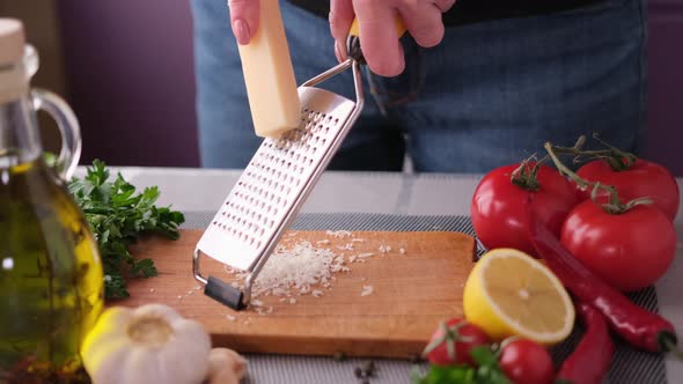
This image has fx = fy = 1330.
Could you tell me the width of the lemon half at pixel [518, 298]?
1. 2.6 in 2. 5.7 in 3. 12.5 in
1.
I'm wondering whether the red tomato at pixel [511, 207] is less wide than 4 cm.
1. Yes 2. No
2.
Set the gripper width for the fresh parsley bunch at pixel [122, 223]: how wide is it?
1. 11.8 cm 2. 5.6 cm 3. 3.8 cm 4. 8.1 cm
4.
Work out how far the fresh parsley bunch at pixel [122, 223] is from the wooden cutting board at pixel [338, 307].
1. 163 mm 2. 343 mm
1.
